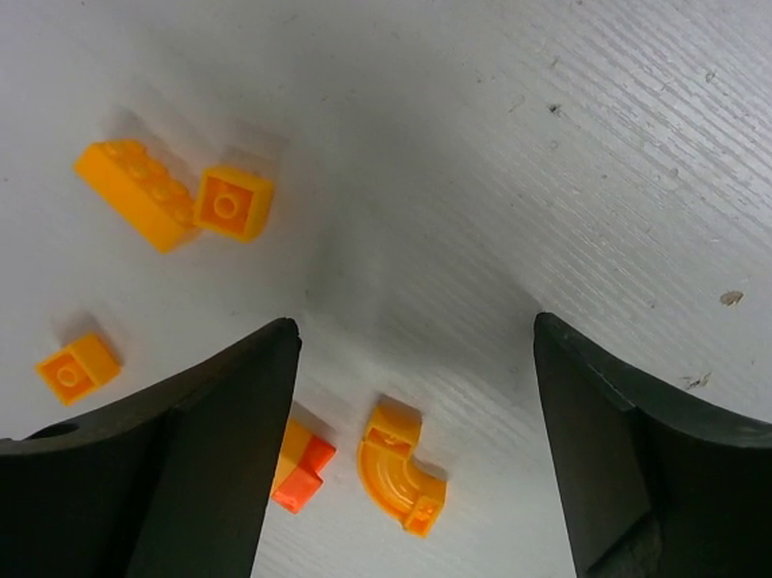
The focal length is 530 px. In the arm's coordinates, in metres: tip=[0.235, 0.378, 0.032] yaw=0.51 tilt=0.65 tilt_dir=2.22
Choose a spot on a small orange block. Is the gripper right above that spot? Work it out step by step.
Small orange block: at (85, 365)
Where the gripper would land: (417, 321)
Offset right in the image ≈ -0.099 m
Offset up in the image ≈ -0.013 m
Image right, in the arm's axes = (cos(yaw), sin(yaw)) = (cos(0.51), sin(0.51)) = (0.873, 0.488)
Image up, in the arm's axes = (-sin(yaw), cos(yaw)) = (-0.488, 0.873)
Move = offset right · image right + offset up · image up = -0.099 · (0.873, 0.488) + (-0.013) · (-0.488, 0.873) = (-0.080, -0.060) m
Target = tip + move = (0.235, 0.378) + (-0.080, -0.060) = (0.155, 0.318) m
Distance to move = √((-0.080)² + (-0.060)²) = 0.100 m
Lined up (within 0.02 m)? 0.100 ≥ 0.02, so no
